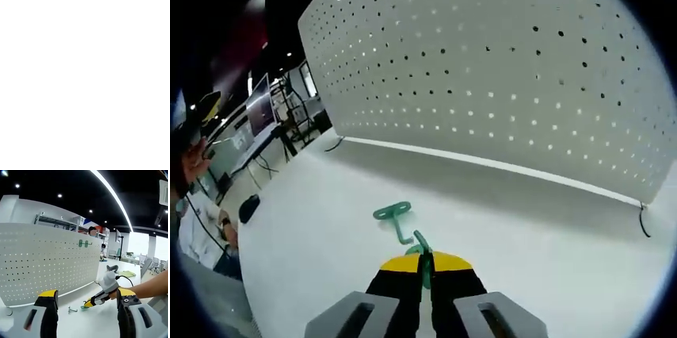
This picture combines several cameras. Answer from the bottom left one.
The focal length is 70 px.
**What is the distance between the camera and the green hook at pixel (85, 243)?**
0.5 meters, roughly.

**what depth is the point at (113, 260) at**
About 1.8 meters.

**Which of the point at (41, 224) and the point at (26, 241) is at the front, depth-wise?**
It's the point at (26, 241).

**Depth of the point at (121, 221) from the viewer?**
The point at (121, 221) sits about 4.1 meters away.

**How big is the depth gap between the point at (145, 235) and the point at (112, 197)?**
Roughly 2.2 meters farther from the camera.

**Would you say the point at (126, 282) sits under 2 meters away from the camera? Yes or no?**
Yes

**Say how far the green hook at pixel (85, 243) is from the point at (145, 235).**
roughly 6.3 meters

